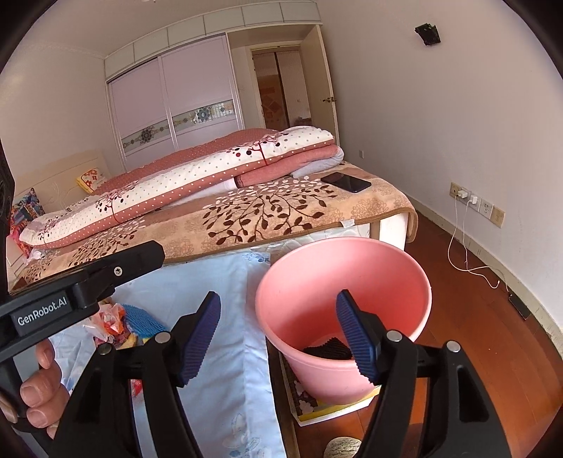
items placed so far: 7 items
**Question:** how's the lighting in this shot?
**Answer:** bright and clear

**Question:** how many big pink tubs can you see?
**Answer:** there's just one pink tub.

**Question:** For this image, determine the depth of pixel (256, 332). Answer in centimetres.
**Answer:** Looking through the camera, pixel (256, 332) is about 26.3 cm away.

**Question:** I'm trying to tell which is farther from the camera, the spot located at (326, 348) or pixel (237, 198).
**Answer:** Of the spot located at (326, 348) and pixel (237, 198), the camera is farther from pixel (237, 198).

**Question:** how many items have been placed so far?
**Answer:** 7 items

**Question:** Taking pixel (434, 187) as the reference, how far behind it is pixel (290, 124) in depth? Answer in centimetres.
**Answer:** In this image, pixel (290, 124) is behind pixel (434, 187) by roughly 212.1 cm.

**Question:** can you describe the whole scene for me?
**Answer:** it's a bedroom with a bed covered in patterned bedding, a wardrobe with sliding doors and an open door at the back. a pink tub with something dark inside sits near the bed, next to a light blue surface with some colourful items on it. black gripper parts show in the foreground, with someone's fingers at the left edge.

